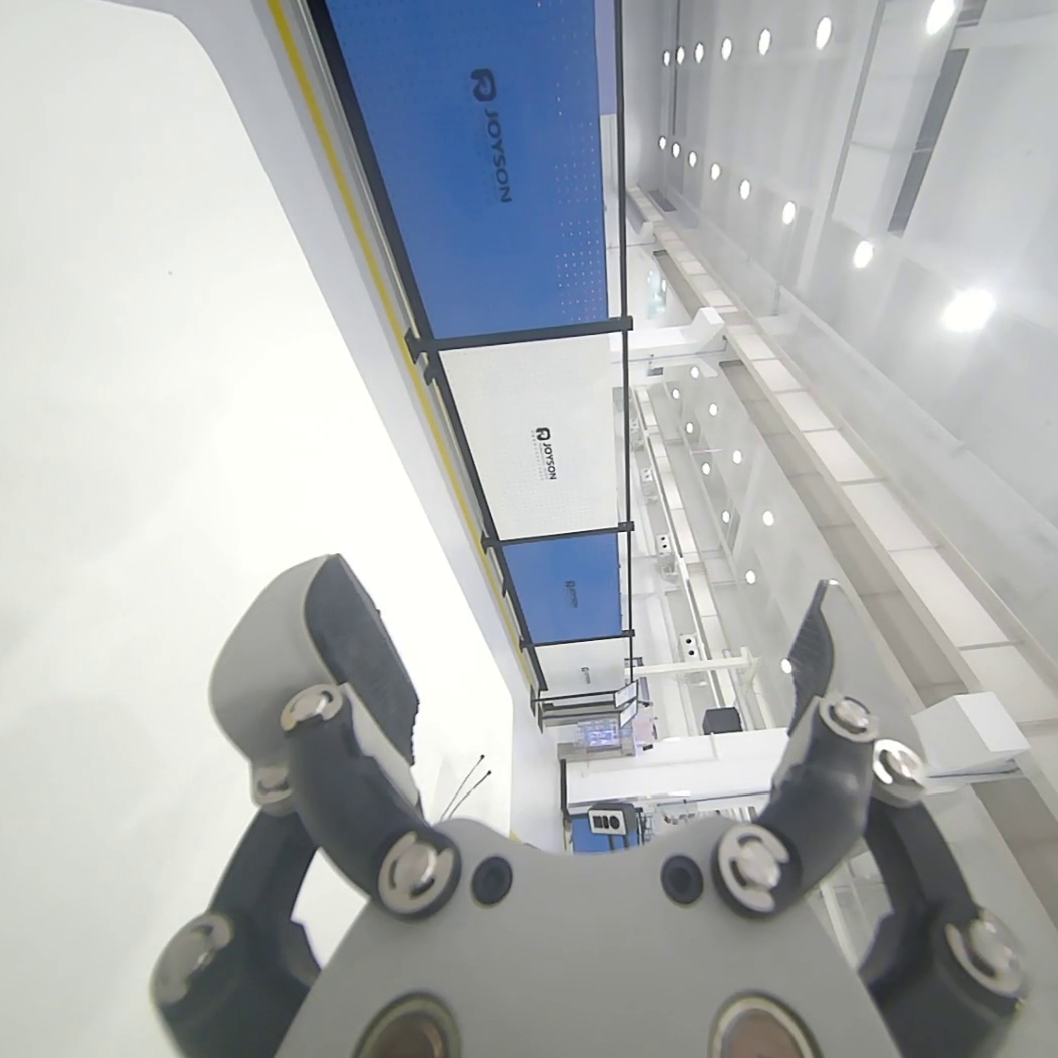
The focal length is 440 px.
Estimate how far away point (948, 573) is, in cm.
377.5
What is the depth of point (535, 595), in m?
2.68
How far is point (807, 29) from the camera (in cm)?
413.6
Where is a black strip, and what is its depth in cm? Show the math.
Position in the image: (610, 325)
Opposite edges: (421, 347), (633, 322)
Apparent size = sqrt((633 - 421)^2 + (347 - 322)^2) = 213 px
Real size: about 88.2 cm
Depth = focal length * real size / apparent size = 440 * 88.2 / 213 = 182.2 cm
